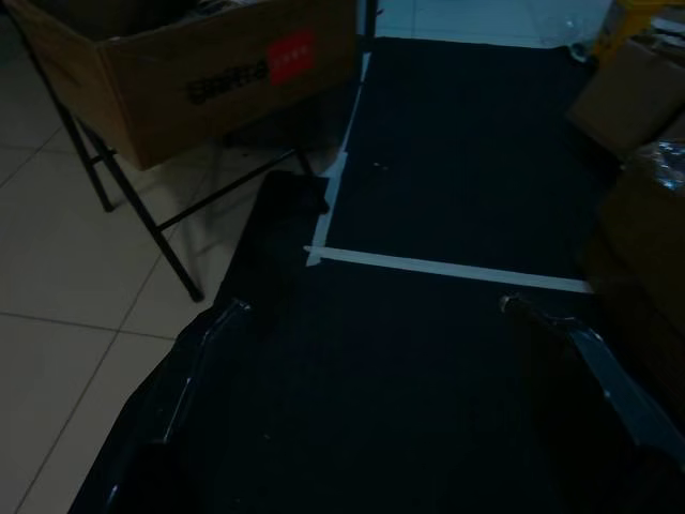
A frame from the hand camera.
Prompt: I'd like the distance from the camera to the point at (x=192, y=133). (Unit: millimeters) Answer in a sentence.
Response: From the lens, the point at (x=192, y=133) is about 661 mm away.

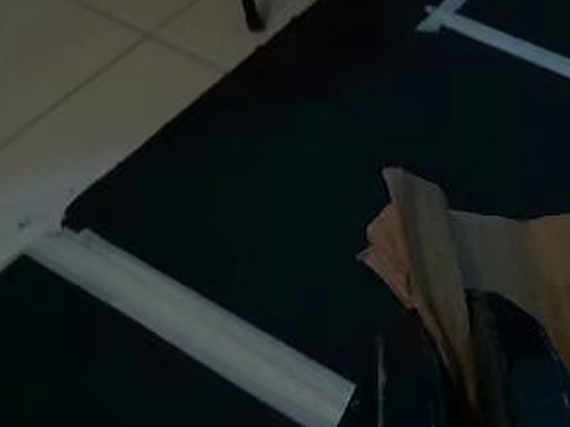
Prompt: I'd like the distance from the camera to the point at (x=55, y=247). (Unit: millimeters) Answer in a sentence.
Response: From the lens, the point at (x=55, y=247) is about 1016 mm away.

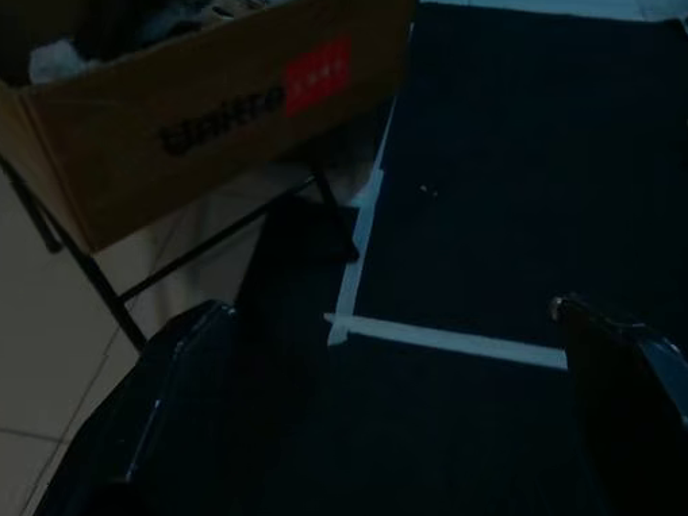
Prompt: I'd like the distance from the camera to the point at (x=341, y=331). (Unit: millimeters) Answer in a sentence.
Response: From the lens, the point at (x=341, y=331) is about 929 mm away.

